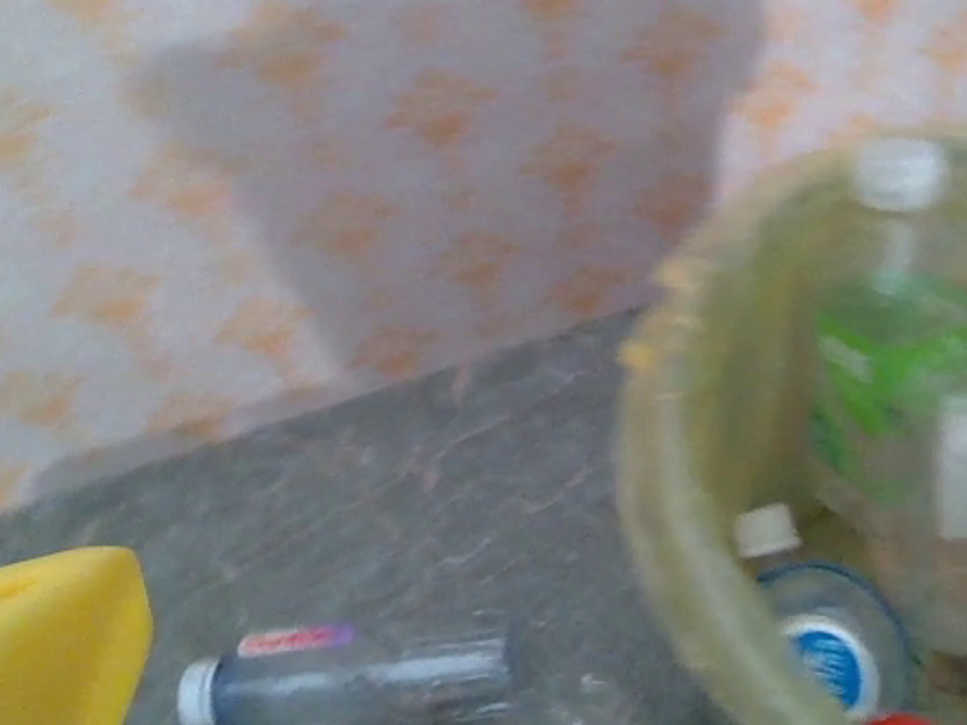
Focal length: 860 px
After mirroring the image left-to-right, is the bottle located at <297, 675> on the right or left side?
right
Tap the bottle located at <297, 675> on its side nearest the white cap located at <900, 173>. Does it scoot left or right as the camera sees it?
left
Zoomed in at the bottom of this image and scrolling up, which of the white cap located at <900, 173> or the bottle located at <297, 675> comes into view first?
the bottle
